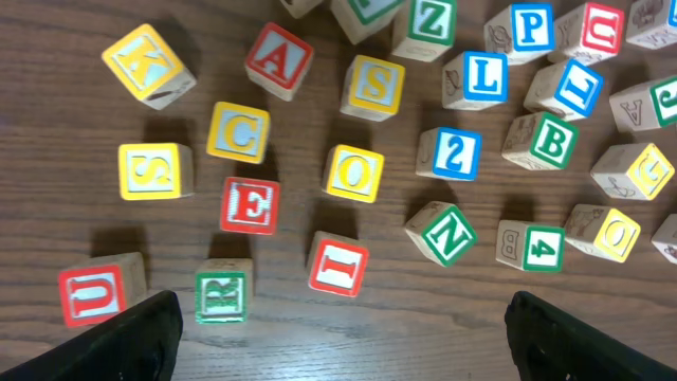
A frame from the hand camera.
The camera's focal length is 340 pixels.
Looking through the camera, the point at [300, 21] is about 22.2 cm away.
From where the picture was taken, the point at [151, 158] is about 18.2 cm away.
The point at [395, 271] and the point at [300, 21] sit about 17.9 cm from each other.
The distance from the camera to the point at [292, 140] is 22.4 cm.
